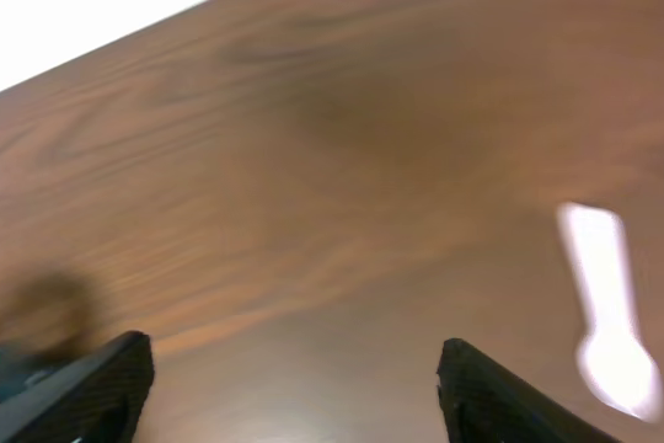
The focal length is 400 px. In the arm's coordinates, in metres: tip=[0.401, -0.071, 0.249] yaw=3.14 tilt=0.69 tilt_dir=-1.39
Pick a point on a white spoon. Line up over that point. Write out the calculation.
White spoon: pixel (617, 367)
Where the gripper would land: (339, 332)
Error right in the image ≈ 0.216 m
Error up in the image ≈ -0.026 m
Image right, in the arm's axes = (cos(yaw), sin(yaw)) = (cos(3.14), sin(3.14)) = (-1.000, 0.002)
Image up, in the arm's axes = (-sin(yaw), cos(yaw)) = (-0.002, -1.000)
Move = error right · image right + error up · image up = 0.216 · (-1.000, 0.002) + (-0.026) · (-0.002, -1.000) = (-0.216, 0.026) m
Goal = tip + move = (0.401, -0.071) + (-0.216, 0.026) = (0.185, -0.045) m
Distance to move = √((-0.216)² + 0.026²) = 0.218 m
Lined up already (within 0.02 m)? 0.218 ≥ 0.02, so no
